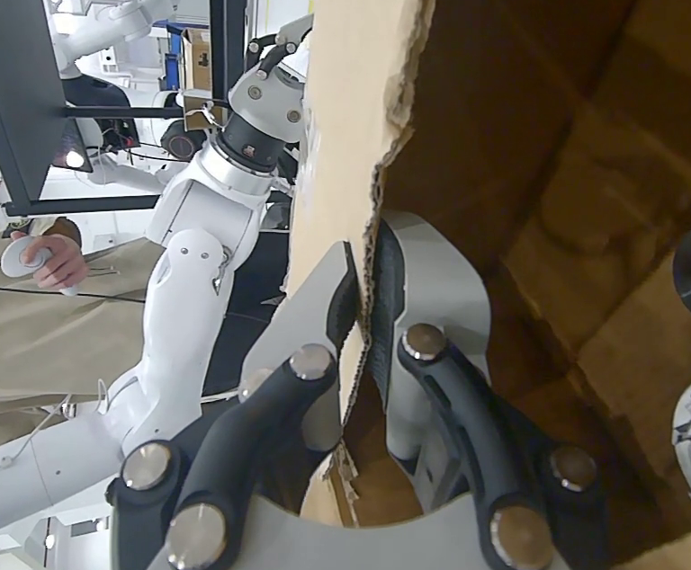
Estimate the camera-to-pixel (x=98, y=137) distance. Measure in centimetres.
137.1 cm
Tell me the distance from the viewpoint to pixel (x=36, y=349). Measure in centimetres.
78.7 cm
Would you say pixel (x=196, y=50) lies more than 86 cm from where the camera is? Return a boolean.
true
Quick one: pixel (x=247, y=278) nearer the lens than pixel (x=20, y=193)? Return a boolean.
false
